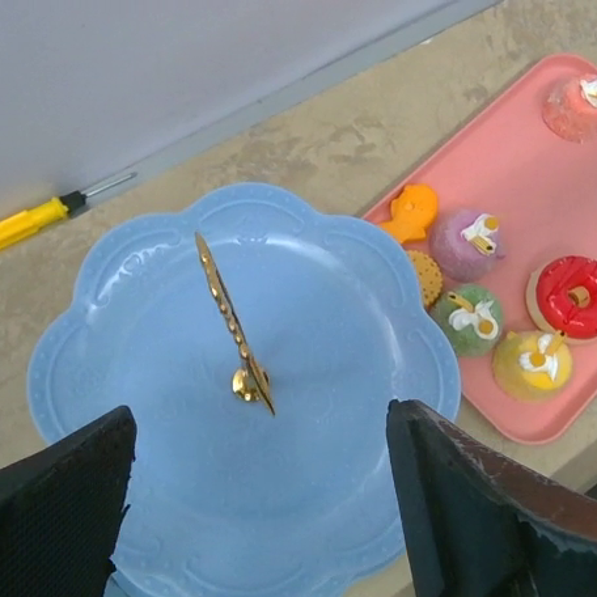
<question>Suppose the lens faces south horizontally: is the pink tray near (x=581, y=197) more to the east or west of the image centre?</question>
<answer>west</answer>
<question>If something struck the pink tray near (x=581, y=197) on its right as seen in the photo, would the pink tray near (x=581, y=197) move toward the middle or the edge of the frame?</question>
<answer>the middle</answer>
